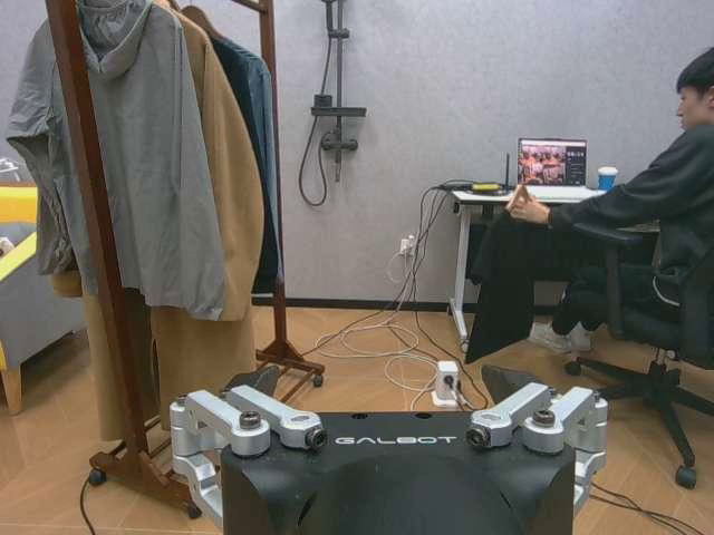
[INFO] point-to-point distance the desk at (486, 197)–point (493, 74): 0.72 meters
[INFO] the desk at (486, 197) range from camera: 1.89 meters
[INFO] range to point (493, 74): 2.16 meters
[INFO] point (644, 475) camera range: 1.33 meters
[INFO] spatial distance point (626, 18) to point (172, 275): 2.34 meters
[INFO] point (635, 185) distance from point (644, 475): 0.89 meters
